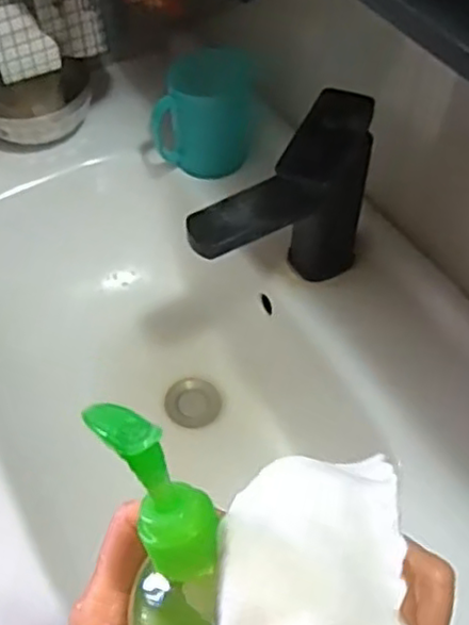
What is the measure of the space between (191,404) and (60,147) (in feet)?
1.059

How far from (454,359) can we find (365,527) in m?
0.420

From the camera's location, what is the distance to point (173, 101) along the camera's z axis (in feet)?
2.373

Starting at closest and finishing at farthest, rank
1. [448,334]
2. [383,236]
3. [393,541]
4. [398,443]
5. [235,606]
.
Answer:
[235,606]
[393,541]
[398,443]
[448,334]
[383,236]

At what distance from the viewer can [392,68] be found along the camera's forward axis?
0.686m

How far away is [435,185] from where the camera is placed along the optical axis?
2.260ft

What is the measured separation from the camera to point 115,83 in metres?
0.877

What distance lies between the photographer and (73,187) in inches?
30.24

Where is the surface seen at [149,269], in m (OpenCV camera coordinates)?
(-0.094, -0.046, 0.791)

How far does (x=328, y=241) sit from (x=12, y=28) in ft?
1.114

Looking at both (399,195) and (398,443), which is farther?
(399,195)

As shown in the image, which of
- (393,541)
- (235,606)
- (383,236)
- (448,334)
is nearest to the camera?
(235,606)

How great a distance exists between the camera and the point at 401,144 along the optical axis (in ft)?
2.294

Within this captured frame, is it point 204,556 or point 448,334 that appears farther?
point 448,334

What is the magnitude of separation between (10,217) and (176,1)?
310mm

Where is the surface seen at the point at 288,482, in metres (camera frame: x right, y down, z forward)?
(0.019, 0.061, 0.256)

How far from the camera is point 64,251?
0.772 meters

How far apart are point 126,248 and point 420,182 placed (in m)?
0.308

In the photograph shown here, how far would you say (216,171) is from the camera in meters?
0.776

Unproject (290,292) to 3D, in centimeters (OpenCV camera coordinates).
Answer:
(5.2, -1.8, 68.9)

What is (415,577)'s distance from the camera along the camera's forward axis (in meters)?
0.254

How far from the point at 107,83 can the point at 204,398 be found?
40.3cm

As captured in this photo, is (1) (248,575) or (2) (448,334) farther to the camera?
(2) (448,334)
